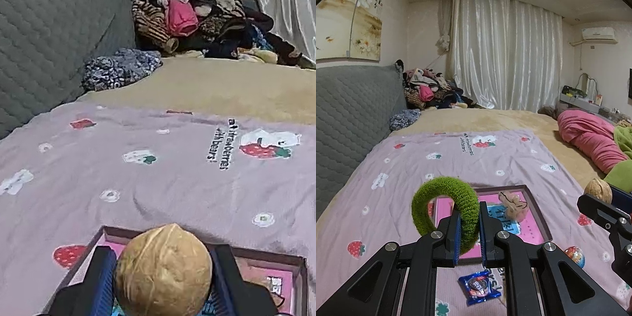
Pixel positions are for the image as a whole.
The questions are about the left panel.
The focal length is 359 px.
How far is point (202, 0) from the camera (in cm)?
182.7
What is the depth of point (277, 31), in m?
2.280
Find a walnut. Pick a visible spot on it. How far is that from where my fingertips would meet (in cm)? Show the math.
Where the fingertips would meet: pixel (168, 262), depth ≈ 12.9 cm
Walnut: pixel (164, 276), depth ≈ 9.9 cm
Ahead = object depth − fingertip depth = 9.9 − 12.9 = -3.0 cm
Right of the fingertips ≈ -0.1 cm
Down from the fingertips ≈ -0.4 cm
Straight-line distance = √(ahead² + right² + down²) = √((-3.0)² + (-0.1)² + (-0.4)²) = 3.0 cm
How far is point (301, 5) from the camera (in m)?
2.152
